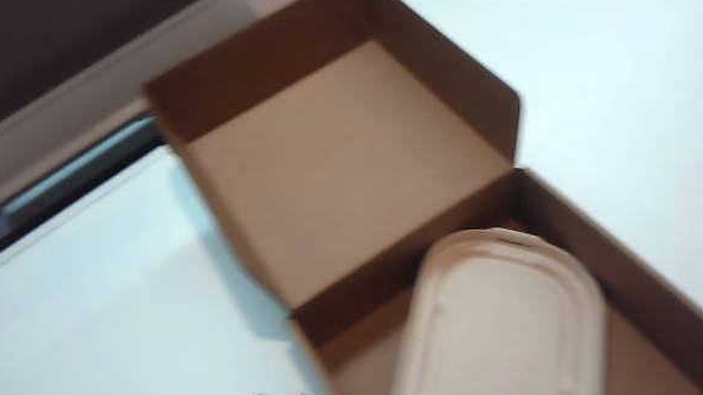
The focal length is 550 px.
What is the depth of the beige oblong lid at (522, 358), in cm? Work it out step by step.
Actual size: about 13.2 cm
Endpoints: (399, 358), (606, 358)
Size in the image = 606 - 399 = 207 px
Distance = focal length * actual size / size in the image = 550 * 13.2 / 207 = 35.1 cm
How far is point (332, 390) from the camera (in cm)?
34.7
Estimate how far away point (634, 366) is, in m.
0.361
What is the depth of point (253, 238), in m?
0.428
